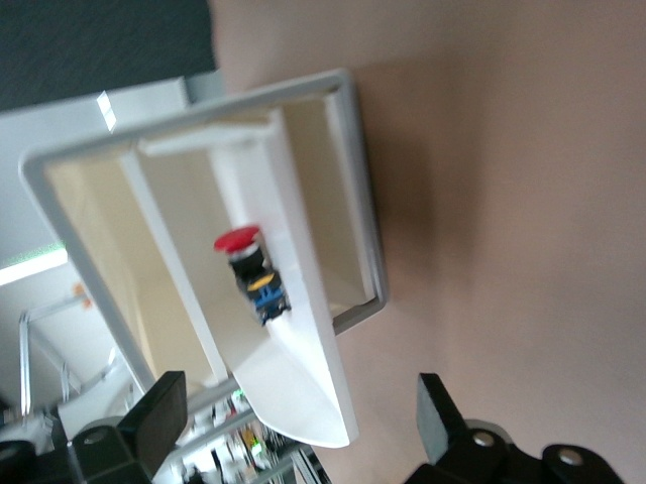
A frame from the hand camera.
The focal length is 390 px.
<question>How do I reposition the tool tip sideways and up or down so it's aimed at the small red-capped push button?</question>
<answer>left: 6.0 centimetres, up: 5.5 centimetres</answer>
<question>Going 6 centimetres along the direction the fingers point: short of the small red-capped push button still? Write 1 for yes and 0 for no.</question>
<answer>1</answer>
